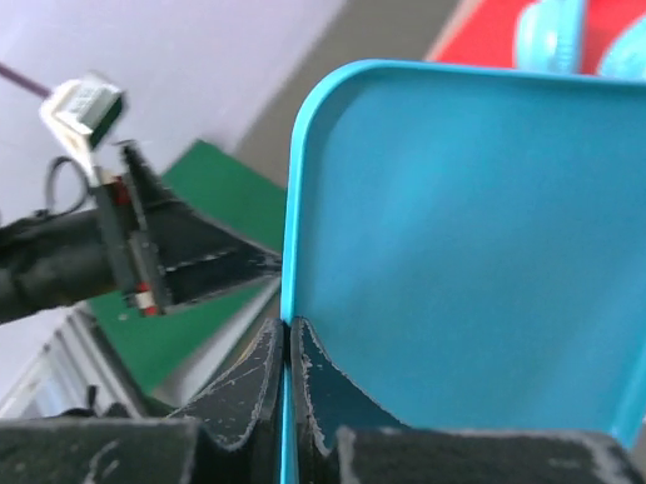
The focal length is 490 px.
I'm trying to figure out if pixel (351, 139) or pixel (149, 116) is closer to the camera. Which?
=> Pixel (351, 139)
Which lies at the greater depth: pixel (102, 469) or pixel (19, 41)?
=> Pixel (19, 41)
Work out how much farther pixel (508, 54) lies from the camera than pixel (190, 229) does.
=> 0.257 metres
How far is pixel (625, 348) from where the picture was taken?
=> 0.190 metres
How far off is pixel (190, 229) from pixel (625, 348)?
=> 0.223 metres
